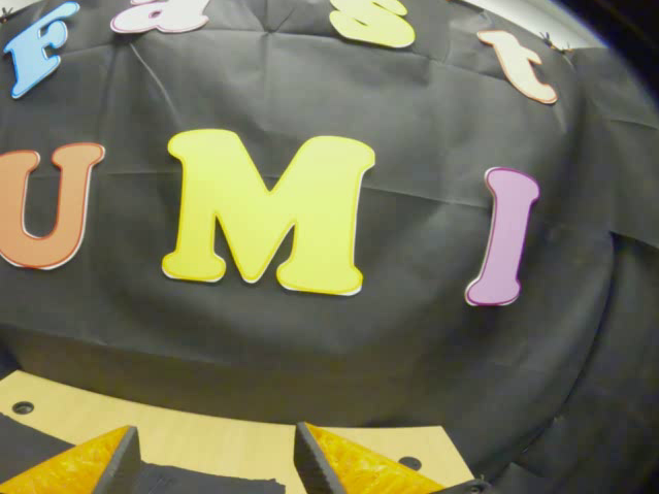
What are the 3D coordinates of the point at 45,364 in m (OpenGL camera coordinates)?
(-0.593, -0.277, -0.472)

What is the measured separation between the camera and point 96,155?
0.486m

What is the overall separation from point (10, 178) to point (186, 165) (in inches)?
16.02

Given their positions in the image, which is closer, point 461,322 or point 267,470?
point 267,470

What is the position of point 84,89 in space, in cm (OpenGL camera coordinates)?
(-44.9, 40.6, -47.5)

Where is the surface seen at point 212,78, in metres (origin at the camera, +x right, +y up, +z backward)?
(-0.181, 0.366, -0.523)

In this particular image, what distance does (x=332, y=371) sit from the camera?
588 mm

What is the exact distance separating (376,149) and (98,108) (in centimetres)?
53.3

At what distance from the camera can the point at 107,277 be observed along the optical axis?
497 mm

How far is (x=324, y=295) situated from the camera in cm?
57.4

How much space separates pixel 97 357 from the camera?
19.56 inches

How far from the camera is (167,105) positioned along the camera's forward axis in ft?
1.674

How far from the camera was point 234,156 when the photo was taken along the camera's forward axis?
1.742 feet

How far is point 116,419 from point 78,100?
30.01 inches

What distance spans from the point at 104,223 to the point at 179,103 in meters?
0.291

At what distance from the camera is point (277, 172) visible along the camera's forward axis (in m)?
0.551

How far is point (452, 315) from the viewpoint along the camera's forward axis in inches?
24.43

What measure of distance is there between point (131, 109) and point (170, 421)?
2.347 ft

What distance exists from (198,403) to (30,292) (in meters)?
0.449
